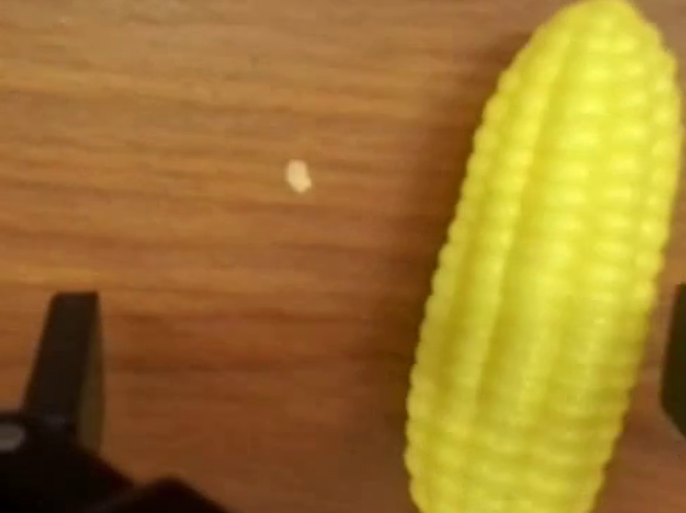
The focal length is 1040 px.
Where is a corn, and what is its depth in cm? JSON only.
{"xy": [560, 232], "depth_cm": 16.5}
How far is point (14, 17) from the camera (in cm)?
19.4
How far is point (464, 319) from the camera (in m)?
0.173
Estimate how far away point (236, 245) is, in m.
0.197
